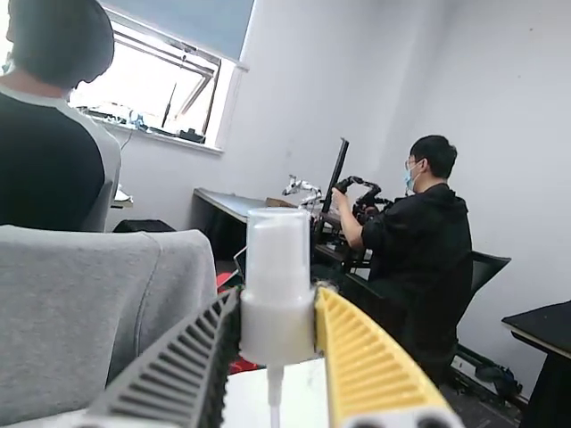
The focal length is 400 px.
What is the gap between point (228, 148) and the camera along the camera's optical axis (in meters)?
2.415

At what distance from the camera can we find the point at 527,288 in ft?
6.606

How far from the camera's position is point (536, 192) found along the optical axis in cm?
204.2

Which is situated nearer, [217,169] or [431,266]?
[431,266]

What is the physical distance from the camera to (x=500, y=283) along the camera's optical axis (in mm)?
2119

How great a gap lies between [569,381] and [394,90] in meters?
2.056

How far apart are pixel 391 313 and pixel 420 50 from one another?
1.983m

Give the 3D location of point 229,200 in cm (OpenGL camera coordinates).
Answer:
(-33.0, 8.0, -230.2)

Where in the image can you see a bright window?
[153,89]

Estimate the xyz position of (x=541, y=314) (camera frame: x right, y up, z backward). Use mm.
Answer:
(887, -350, -1411)

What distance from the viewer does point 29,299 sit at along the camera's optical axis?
41.5cm

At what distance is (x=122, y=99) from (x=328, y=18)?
4.692 feet

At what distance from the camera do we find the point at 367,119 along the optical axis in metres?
2.922

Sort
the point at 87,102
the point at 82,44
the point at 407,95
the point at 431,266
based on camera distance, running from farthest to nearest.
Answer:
the point at 407,95 → the point at 87,102 → the point at 431,266 → the point at 82,44

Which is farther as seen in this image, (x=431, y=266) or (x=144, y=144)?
(x=144, y=144)

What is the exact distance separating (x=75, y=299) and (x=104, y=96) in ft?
5.900

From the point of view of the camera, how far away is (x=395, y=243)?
1.415 m

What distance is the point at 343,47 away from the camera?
2754 mm
